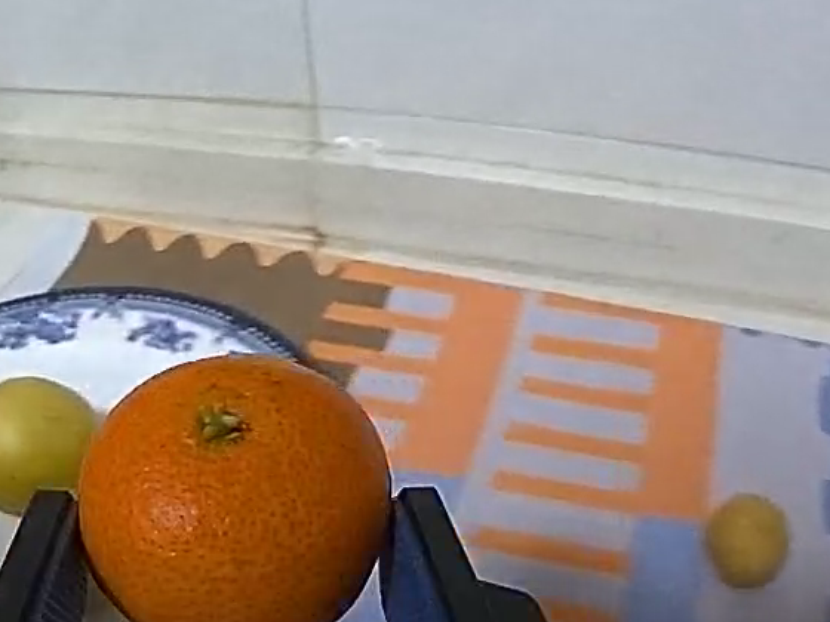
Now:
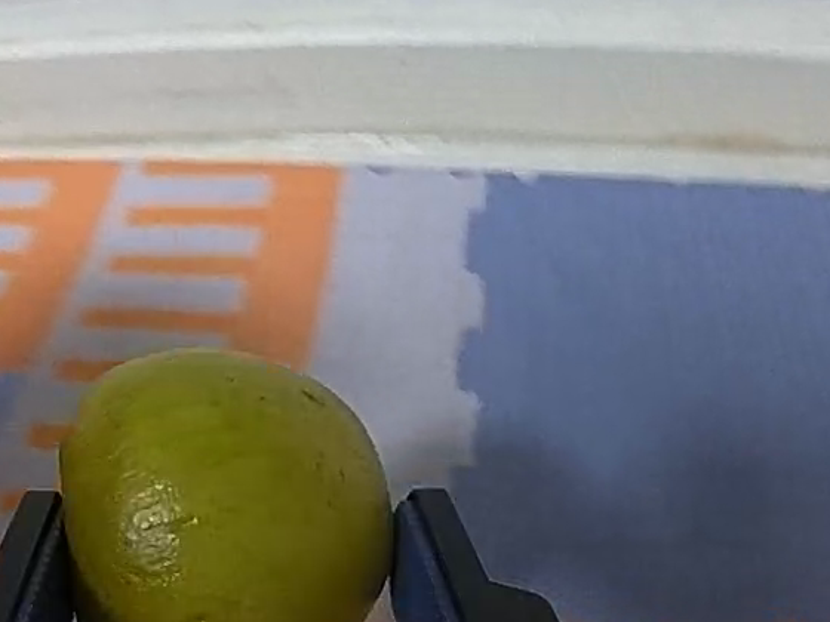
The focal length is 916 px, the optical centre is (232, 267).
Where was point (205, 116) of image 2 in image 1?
[592, 256]
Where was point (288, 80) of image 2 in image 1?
[674, 238]
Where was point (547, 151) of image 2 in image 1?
out of view
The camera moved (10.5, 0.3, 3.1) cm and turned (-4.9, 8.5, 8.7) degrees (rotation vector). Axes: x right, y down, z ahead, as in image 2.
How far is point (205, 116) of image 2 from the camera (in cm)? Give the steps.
In image 1: (592, 256)
Lens distortion: too large to triangulate
Estimated depth ≈ 35.9 cm
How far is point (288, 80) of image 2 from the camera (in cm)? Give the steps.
In image 1: (674, 238)
Lens distortion: too large to triangulate
Estimated depth ≈ 34.2 cm
